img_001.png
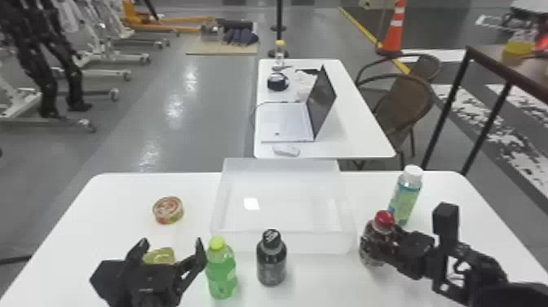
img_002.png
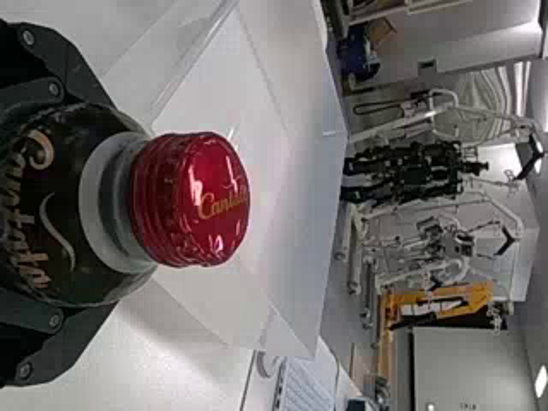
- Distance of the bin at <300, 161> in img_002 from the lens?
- about 0.52 m
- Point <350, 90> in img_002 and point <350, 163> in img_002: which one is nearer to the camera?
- point <350, 163> in img_002
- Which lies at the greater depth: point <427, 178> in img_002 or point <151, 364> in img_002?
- point <427, 178> in img_002
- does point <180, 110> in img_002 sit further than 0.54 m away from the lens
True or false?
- false
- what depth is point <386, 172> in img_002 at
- about 2.94 m
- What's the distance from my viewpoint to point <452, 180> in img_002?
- about 2.81 m
